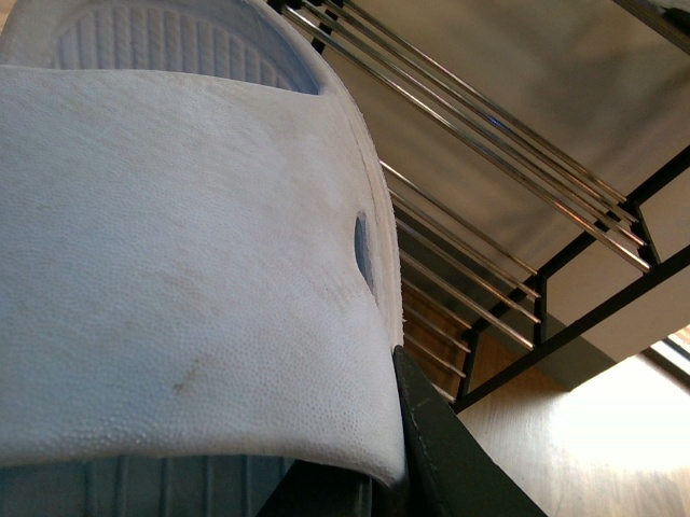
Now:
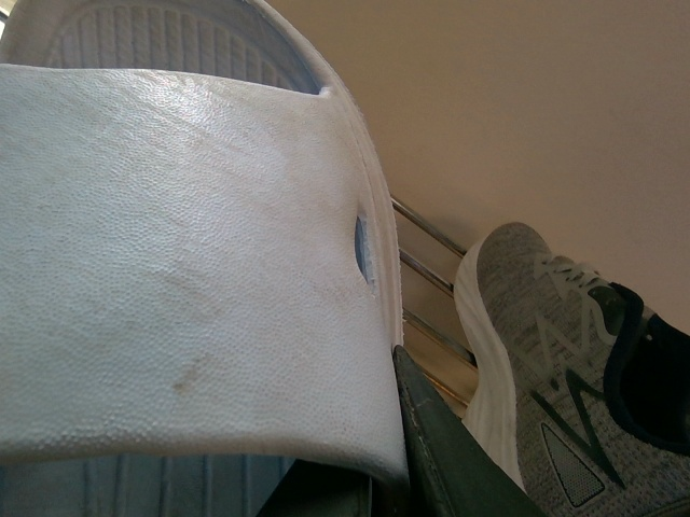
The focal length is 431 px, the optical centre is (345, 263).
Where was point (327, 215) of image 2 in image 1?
moved
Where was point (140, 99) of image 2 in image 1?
moved
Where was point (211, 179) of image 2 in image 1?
moved
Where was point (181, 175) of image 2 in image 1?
moved
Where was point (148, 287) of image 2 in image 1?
moved
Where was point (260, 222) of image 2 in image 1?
moved
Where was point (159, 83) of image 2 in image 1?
moved
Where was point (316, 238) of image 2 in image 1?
moved
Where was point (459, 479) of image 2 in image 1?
on the gripper
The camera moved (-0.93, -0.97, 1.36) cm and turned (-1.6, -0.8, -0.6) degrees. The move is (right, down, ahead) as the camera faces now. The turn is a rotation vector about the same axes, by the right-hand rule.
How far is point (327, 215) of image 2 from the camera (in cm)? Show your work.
Same point in image 1: it moved, so can't triangulate
Depth by eye ~ 7.7 cm
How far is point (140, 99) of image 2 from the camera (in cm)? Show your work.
Same point in image 1: it moved, so can't triangulate
Depth by eye ~ 6.7 cm
